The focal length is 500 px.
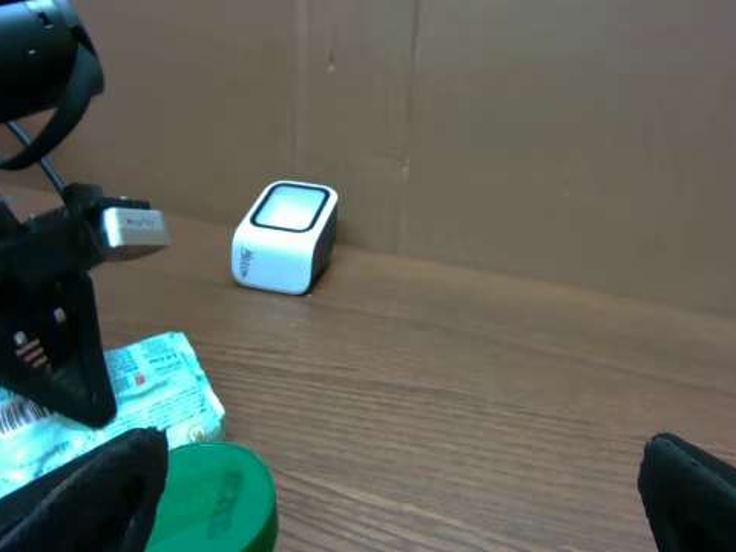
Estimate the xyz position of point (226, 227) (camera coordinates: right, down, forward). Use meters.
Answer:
(-0.195, -0.067, 0.707)

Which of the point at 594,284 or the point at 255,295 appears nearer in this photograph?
the point at 255,295

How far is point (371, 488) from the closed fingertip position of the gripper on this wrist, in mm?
240

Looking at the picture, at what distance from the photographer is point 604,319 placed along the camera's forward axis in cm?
52.4

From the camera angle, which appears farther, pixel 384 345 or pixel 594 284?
pixel 594 284

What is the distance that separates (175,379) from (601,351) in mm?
378

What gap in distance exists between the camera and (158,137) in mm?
707

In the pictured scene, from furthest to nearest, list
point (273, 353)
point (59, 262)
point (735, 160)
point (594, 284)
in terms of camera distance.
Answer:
point (594, 284), point (735, 160), point (273, 353), point (59, 262)

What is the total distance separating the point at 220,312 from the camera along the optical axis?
0.498 meters

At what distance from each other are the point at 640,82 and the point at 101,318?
57.7 cm

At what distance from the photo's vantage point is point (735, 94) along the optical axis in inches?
18.28

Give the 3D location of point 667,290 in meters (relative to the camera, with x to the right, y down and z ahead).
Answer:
(0.353, 0.017, 0.559)

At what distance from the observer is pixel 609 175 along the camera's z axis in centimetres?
53.2

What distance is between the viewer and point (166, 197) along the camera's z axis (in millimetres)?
743

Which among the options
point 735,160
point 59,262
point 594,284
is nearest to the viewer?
point 59,262

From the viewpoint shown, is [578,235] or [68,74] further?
[578,235]

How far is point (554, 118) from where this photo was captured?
0.528 m

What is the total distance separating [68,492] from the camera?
2.87 inches

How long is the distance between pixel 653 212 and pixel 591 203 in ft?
0.224

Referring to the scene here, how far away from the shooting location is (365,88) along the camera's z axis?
0.584 meters

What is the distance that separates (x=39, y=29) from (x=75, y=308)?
0.444ft

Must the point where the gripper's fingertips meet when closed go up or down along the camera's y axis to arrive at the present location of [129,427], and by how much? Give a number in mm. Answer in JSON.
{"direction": "down", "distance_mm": 46}

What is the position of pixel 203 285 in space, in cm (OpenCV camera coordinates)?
(-17.5, 1.1, 54.6)

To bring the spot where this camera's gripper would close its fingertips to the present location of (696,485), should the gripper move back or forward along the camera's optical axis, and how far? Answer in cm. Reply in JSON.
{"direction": "back", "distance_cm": 2.2}

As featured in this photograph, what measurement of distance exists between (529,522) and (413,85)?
1.505 feet

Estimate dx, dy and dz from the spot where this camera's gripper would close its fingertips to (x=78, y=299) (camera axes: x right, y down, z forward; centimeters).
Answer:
(-14.9, -2.3, 16.1)

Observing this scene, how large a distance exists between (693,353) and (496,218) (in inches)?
10.06
